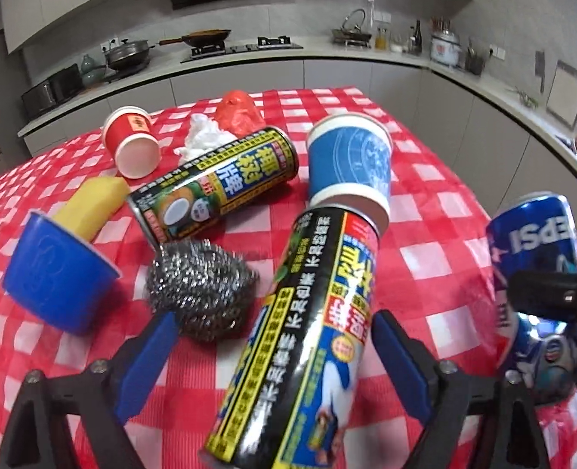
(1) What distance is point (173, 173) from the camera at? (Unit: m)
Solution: About 0.170 metres
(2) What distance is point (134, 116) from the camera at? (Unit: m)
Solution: About 0.257 metres
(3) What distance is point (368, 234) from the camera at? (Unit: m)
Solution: About 0.128 metres
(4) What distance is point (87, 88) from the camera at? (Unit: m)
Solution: About 1.333 metres
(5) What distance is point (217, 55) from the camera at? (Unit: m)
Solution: About 1.229 metres
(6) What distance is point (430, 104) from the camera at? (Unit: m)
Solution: About 1.428 metres
